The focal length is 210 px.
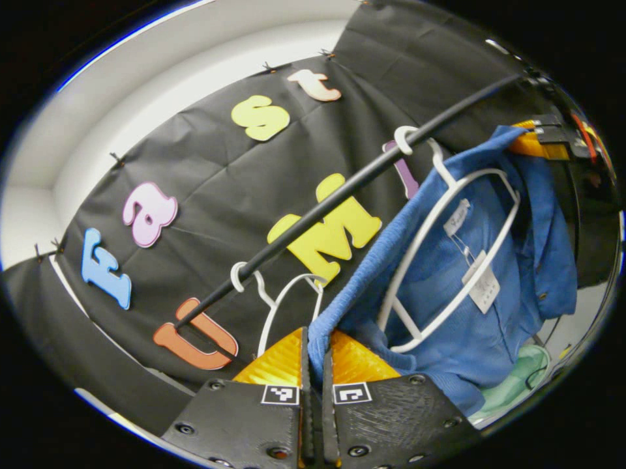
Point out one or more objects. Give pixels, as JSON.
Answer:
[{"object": "empty white hanger", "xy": [281, 302]}]

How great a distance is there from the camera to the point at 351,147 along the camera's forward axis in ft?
2.283

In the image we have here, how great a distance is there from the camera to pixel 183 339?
1.702 ft

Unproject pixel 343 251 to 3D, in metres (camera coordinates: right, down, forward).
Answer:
(0.100, 0.063, 0.662)

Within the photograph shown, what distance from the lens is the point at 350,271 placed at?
2.250 ft

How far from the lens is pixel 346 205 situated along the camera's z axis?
2.173 ft

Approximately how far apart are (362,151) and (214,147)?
521 millimetres

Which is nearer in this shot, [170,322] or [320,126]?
[170,322]

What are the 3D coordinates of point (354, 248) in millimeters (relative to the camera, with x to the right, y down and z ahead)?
(138, 53, 684)

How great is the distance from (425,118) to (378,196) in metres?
0.467

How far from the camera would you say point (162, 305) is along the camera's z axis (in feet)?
1.684

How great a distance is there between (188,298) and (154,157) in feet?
1.806

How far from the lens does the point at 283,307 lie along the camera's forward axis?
0.621m

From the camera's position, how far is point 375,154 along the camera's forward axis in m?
0.712

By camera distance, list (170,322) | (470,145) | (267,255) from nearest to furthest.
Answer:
(267,255)
(170,322)
(470,145)

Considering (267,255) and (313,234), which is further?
(313,234)

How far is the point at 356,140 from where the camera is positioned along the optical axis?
2.309 ft

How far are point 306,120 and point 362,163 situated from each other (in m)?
0.275
